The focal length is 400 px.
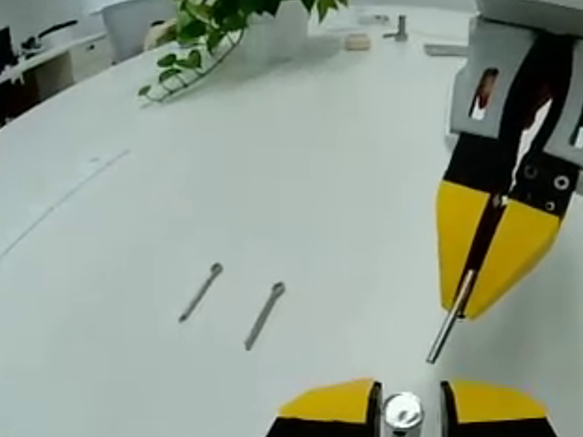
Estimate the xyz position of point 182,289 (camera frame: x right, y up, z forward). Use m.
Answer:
(-0.076, -0.048, 0.262)

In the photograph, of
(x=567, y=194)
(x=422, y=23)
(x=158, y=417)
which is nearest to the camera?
(x=567, y=194)

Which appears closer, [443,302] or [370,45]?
[443,302]

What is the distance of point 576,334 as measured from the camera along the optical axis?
0.177 meters

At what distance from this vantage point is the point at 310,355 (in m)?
0.207

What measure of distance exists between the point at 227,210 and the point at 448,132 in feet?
0.727

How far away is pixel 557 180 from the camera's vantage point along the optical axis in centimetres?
11.7

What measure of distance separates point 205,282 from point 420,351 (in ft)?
0.478

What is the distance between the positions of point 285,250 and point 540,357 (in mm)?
181

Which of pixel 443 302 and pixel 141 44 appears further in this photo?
pixel 141 44

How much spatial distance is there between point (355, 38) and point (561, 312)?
2.581ft

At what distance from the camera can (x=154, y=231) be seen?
0.323 meters

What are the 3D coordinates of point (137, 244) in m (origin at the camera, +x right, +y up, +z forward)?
(-0.129, -0.022, 0.311)

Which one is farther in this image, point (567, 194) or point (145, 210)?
point (145, 210)

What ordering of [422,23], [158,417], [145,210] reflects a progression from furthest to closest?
[422,23] > [145,210] > [158,417]

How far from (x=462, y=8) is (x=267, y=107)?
189.1 centimetres

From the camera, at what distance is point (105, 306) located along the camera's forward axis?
0.257 m

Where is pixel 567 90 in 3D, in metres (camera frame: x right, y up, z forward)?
(0.113, 0.055, 0.131)

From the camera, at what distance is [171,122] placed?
54.0cm

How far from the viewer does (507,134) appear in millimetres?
138

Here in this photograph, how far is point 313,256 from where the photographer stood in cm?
27.2

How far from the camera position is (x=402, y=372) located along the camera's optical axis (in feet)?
0.615
